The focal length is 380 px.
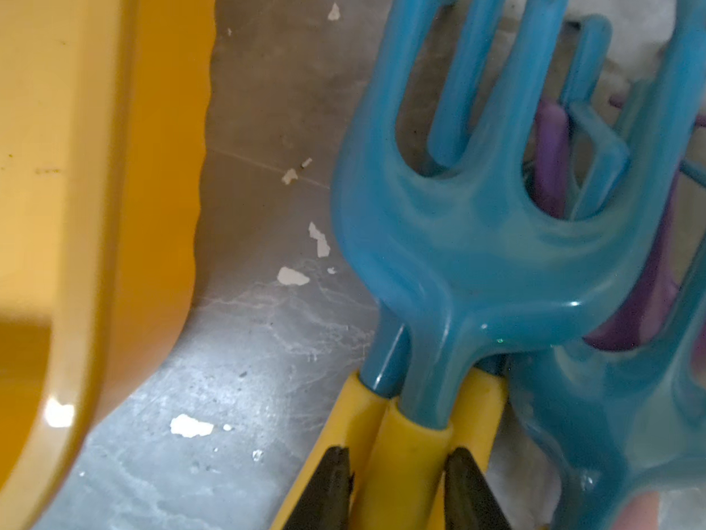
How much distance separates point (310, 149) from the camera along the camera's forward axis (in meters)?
0.122

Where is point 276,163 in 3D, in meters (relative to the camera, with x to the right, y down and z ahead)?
(-0.023, -0.030, 0.122)

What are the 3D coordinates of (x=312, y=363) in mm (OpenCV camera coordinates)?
(-12, 29, 126)

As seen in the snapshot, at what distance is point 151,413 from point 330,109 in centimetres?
10.5

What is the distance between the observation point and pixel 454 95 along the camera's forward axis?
0.105m

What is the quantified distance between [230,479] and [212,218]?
78 mm

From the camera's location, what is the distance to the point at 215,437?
0.128 m

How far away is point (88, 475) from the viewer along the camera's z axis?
129mm

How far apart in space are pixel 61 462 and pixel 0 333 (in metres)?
0.088

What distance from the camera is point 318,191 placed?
0.402 feet

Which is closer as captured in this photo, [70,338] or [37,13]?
[70,338]

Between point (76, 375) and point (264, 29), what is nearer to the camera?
point (76, 375)

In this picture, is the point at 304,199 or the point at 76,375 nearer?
the point at 76,375

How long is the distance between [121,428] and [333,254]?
0.271 feet

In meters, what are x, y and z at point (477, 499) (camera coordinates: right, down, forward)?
(0.025, 0.042, 0.075)

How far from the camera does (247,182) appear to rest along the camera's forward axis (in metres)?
0.123

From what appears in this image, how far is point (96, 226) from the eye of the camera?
0.057 m

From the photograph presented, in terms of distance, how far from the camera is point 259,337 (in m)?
0.126

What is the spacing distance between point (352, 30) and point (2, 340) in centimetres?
13.6

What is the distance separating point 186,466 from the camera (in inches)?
5.09

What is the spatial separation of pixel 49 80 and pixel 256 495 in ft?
0.436
